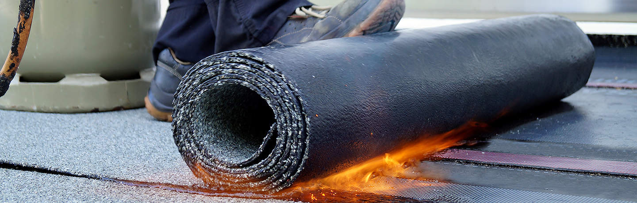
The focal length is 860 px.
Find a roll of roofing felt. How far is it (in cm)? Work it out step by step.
Location: (363, 95)
Edge pixels: (176, 136), (590, 47)
Size in pixels = √((590 − 176)² + (136 − 47)²) = 423 px
Actual size ≈ 75.0 cm
Distance = focal length × actual size / size in pixels = 860 × 75.0 / 423 = 152.5 cm
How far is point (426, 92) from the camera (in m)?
1.596
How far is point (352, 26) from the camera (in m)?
1.799
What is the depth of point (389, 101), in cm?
150.3
